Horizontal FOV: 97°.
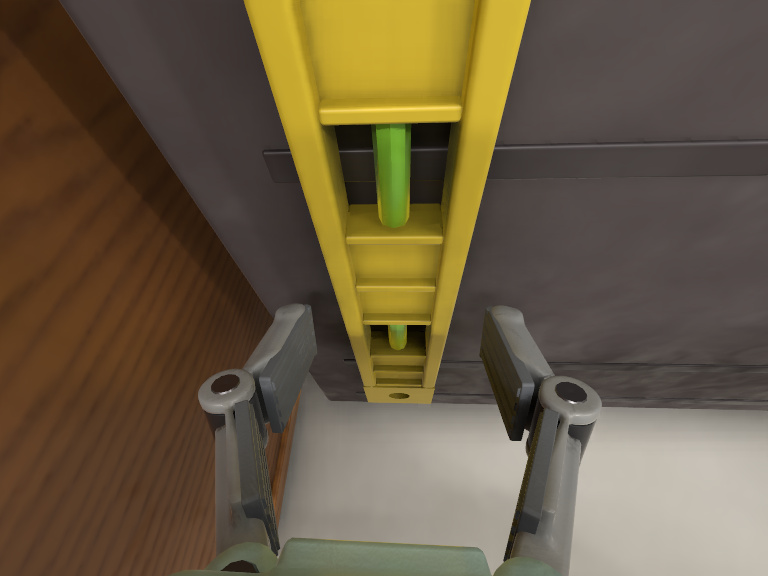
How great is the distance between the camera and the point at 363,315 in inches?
6.33

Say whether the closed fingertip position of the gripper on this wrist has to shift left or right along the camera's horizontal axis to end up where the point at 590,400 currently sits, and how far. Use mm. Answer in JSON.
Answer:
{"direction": "right", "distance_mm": 49}

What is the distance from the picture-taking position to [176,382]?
0.18 m

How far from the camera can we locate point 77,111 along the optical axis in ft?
0.41

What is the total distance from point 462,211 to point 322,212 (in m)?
0.04

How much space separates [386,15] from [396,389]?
217 mm

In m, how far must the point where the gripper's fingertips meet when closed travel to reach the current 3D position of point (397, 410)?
0.25

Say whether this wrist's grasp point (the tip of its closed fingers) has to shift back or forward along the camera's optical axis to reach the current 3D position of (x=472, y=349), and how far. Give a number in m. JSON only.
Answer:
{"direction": "forward", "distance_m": 0.089}

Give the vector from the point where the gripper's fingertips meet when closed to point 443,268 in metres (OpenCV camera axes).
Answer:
(0.016, -0.029, -0.014)

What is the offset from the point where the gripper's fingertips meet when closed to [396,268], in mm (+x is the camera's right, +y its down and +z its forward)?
(0, -29, -4)

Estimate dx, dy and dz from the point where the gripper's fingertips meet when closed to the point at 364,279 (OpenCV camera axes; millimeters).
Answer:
(-13, -25, 2)

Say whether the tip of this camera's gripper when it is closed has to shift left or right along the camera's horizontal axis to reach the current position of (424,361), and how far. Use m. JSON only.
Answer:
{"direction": "right", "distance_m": 0.020}

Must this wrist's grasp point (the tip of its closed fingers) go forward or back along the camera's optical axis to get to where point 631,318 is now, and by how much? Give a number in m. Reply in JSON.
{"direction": "forward", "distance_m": 0.047}

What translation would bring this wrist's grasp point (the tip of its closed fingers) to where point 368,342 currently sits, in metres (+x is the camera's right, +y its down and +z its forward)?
(-0.013, 0.008, 0.052)

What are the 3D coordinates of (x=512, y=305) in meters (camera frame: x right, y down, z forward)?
(0.066, 0.009, 0.175)

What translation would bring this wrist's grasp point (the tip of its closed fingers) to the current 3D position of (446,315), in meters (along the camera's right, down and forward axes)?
(0.022, -0.010, 0.015)

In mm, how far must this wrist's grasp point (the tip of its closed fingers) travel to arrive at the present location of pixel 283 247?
61

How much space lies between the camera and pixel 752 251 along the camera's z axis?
13.4 centimetres

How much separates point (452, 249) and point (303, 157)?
0.178 ft

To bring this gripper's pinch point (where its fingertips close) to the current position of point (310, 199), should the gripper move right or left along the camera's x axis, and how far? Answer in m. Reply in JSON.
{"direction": "left", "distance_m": 0.026}
